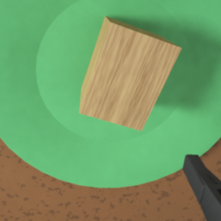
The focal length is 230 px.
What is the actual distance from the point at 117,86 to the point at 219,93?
120 mm

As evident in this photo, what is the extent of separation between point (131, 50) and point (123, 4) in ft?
0.20

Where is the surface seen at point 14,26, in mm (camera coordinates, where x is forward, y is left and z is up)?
(195, 81, 71)

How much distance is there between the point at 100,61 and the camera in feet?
0.54

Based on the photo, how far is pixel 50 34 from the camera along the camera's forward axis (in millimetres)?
207

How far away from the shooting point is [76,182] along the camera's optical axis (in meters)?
0.27

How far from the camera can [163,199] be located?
1.026 ft

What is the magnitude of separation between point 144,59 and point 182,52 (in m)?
0.07

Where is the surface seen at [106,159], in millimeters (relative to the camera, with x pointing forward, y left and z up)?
(265, 5, -55)

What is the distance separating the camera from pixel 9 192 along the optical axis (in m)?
0.29

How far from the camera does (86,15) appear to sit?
7.97 inches

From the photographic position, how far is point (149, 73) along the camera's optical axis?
0.563 ft

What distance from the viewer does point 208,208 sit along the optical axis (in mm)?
91
